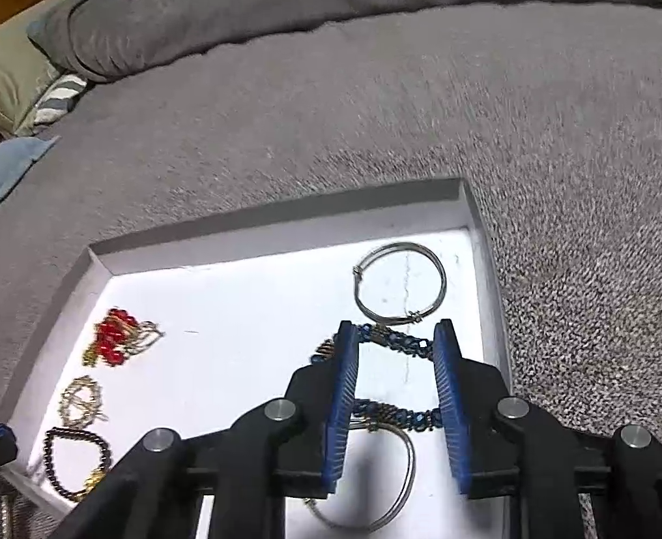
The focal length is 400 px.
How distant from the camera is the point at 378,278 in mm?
204

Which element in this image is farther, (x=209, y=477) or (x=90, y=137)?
(x=90, y=137)

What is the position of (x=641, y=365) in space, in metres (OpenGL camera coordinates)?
(0.124, -0.043, -0.124)

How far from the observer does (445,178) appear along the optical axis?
189mm

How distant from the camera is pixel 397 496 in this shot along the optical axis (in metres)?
0.132

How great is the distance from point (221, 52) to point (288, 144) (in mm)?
437

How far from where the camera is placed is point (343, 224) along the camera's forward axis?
8.69 inches

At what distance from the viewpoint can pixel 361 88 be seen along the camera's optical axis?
37.2 centimetres

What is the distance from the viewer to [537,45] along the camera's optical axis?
33.8 cm

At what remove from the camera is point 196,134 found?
424 mm

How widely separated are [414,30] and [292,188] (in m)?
0.325

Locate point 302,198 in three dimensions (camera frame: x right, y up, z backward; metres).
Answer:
(-0.016, 0.038, -0.217)

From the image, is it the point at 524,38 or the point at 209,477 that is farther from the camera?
the point at 524,38

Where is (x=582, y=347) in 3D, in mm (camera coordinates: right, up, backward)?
(103, -35, -141)

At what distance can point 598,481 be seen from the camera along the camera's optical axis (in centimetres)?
5.7

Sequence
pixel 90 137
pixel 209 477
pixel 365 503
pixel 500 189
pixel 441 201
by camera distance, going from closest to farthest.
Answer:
pixel 209 477 < pixel 365 503 < pixel 441 201 < pixel 500 189 < pixel 90 137

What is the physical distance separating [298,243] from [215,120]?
0.280 metres

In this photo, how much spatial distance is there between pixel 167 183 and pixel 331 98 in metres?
0.183

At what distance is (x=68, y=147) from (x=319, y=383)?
2.516 ft

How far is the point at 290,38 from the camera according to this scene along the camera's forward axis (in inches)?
22.49

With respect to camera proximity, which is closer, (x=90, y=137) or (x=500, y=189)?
(x=500, y=189)

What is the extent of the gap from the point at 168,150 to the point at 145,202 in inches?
3.74

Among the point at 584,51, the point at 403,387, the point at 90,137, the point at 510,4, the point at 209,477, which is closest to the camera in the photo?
the point at 209,477
